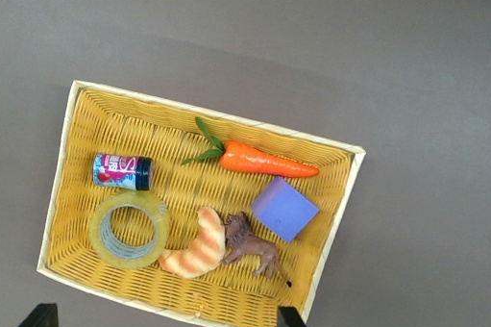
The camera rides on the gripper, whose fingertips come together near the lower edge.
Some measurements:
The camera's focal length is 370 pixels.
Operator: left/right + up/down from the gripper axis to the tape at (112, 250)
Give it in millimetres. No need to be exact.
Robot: left by 105 mm, then down by 86 mm
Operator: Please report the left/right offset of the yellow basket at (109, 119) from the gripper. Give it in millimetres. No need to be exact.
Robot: left by 112 mm
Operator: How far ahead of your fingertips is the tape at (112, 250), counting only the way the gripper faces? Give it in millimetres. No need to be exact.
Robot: 367 mm
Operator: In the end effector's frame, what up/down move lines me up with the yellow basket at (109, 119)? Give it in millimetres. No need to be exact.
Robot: up by 102 mm
